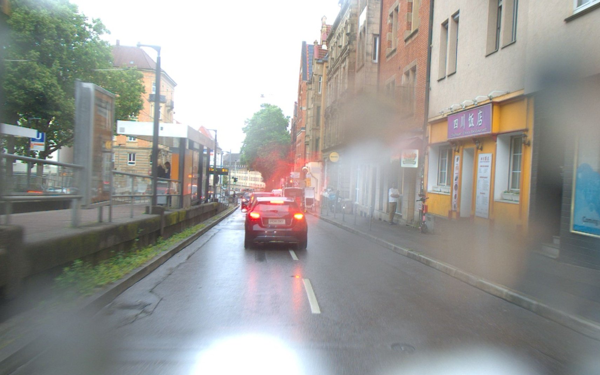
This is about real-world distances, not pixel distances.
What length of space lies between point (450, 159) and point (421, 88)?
4047mm

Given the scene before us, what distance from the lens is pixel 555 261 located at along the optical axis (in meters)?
11.8

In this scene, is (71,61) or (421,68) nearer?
(421,68)

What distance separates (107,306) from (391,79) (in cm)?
2332

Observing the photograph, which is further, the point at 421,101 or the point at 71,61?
the point at 71,61

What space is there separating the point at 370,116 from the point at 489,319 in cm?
2753

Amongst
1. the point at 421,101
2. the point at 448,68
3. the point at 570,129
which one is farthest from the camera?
the point at 421,101

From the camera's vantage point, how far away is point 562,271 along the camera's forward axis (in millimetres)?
10459

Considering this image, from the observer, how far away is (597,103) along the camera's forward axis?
10671 mm

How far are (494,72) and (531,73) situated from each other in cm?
276

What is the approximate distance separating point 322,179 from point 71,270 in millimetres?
50103

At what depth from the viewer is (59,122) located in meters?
50.5

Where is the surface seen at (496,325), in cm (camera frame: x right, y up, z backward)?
(251, -168, -716)

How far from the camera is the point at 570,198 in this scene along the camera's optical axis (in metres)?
11.4

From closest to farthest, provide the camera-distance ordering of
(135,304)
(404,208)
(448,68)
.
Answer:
(135,304)
(448,68)
(404,208)

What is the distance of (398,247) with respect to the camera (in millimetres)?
15601

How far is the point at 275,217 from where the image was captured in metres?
15.2

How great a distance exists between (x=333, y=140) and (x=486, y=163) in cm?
3636

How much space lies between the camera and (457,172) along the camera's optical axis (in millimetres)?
18023

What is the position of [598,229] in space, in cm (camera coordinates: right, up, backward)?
(562, -75, -1049)

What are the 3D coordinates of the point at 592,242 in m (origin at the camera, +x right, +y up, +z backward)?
(5.56, -0.99, -10.58)

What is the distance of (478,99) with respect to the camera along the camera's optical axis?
15574 mm
